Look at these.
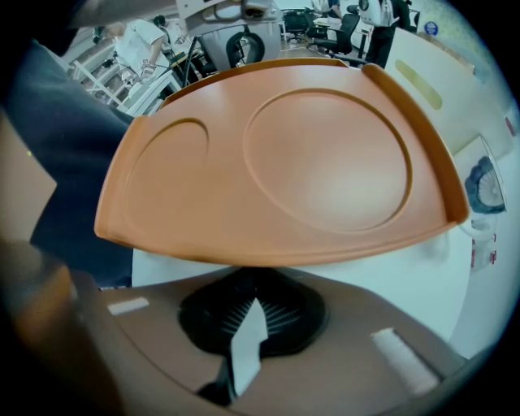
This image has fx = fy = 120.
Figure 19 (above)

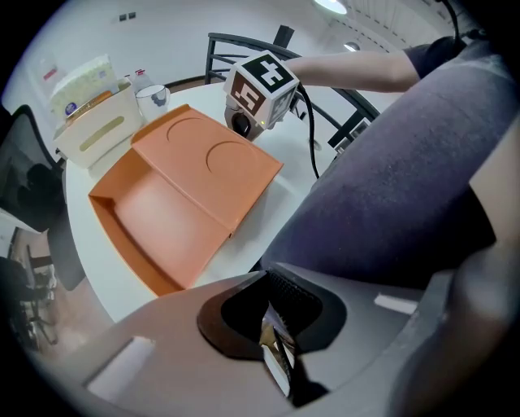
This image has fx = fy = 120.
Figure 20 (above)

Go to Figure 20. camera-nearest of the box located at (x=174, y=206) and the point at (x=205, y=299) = The point at (x=205, y=299).
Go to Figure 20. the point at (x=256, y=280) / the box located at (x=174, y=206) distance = 19 centimeters.
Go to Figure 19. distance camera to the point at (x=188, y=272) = 12 centimeters.
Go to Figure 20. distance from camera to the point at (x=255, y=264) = 21 centimeters.
